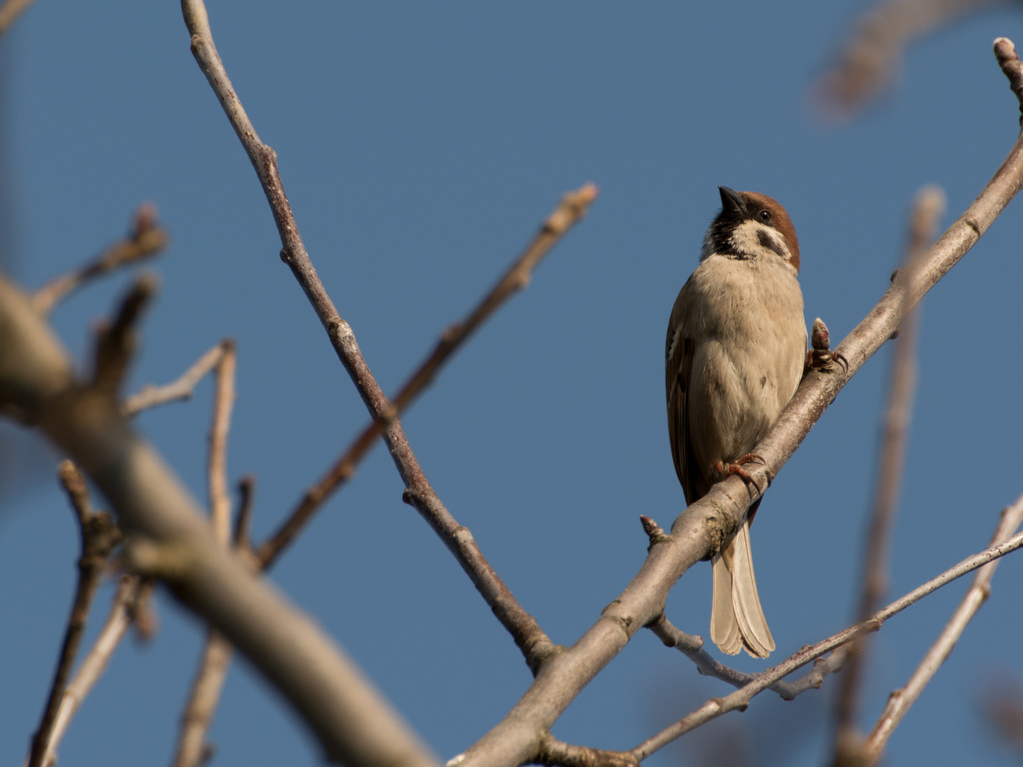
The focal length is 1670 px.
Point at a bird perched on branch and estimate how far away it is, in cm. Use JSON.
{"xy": [733, 380], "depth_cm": 47.0}
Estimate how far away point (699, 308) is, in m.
0.485
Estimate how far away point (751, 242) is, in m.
0.521
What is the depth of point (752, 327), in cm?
47.0
